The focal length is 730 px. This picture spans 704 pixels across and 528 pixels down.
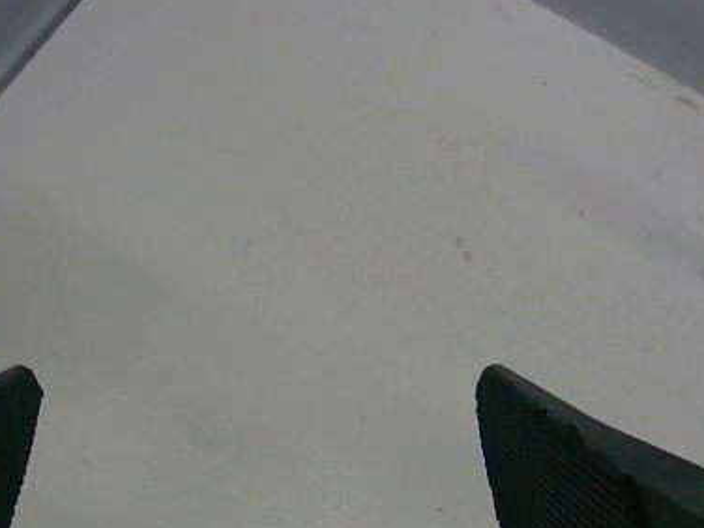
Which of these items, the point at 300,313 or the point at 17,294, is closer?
the point at 17,294

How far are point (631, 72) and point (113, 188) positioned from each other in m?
0.41

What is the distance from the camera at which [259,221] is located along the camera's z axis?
0.45 meters

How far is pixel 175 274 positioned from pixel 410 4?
0.941ft

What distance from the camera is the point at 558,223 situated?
0.52m

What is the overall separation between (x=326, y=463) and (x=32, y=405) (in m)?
0.28

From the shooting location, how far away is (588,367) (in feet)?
1.56

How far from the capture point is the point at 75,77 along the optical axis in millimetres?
455

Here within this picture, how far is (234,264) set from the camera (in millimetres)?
433

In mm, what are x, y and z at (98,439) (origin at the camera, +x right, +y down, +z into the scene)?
(-133, 92, 369)

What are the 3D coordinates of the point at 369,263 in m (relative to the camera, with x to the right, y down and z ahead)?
(0.010, 0.000, 0.460)

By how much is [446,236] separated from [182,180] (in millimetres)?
173

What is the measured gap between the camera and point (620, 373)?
0.48 meters

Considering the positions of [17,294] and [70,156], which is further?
[70,156]

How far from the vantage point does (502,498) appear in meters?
0.13

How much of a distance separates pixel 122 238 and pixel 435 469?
8.84 inches

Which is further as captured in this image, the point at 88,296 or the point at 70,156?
the point at 70,156

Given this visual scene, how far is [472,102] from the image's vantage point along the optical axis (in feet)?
1.77

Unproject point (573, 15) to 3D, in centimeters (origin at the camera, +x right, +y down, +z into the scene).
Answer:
(17.7, -19.9, 61.4)

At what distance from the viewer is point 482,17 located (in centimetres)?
57.8

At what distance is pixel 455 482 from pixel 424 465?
0.82 inches

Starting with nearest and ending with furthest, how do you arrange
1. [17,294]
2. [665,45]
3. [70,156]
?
[17,294], [70,156], [665,45]

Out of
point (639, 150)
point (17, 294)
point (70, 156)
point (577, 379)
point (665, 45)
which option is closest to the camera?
point (17, 294)
